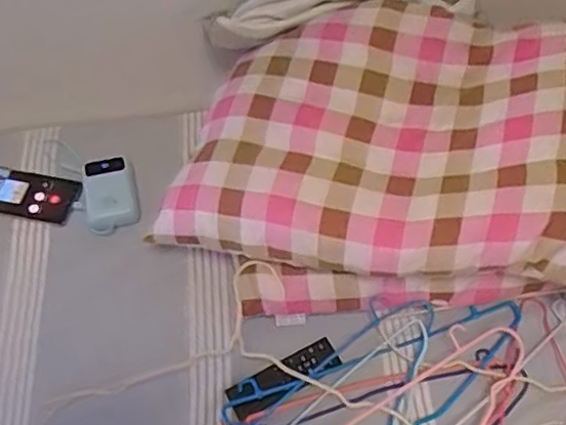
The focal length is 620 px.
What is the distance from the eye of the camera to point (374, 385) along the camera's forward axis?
0.739 m

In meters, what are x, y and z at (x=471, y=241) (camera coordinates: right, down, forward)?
(0.202, 0.031, 0.662)

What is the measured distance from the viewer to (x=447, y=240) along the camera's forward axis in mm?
664

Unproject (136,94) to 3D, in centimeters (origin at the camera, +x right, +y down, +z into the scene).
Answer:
(-20.4, -16.4, 87.7)

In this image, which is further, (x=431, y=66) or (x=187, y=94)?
(x=187, y=94)

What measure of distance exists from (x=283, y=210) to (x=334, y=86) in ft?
0.518

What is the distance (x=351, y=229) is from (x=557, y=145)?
0.240 m

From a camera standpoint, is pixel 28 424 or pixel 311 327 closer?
pixel 28 424

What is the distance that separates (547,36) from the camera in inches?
29.12

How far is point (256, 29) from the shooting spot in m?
0.776

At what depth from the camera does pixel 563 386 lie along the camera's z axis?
2.351 ft

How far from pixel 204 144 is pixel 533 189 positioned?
15.01 inches

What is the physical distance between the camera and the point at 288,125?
71.2cm

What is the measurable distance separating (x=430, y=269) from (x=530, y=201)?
0.421 ft

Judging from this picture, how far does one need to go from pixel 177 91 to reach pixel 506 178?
471 millimetres

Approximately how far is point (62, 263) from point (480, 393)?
1.835 ft

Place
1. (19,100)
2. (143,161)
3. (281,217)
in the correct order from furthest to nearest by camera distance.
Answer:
1. (143,161)
2. (19,100)
3. (281,217)

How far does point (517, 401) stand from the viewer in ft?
2.361

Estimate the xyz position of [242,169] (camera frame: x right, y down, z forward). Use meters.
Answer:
(-0.047, -0.049, 0.712)

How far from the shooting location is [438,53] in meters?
0.727

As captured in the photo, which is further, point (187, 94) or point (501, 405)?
point (187, 94)

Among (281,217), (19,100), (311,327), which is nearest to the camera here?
(281,217)

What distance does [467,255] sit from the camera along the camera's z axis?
667mm
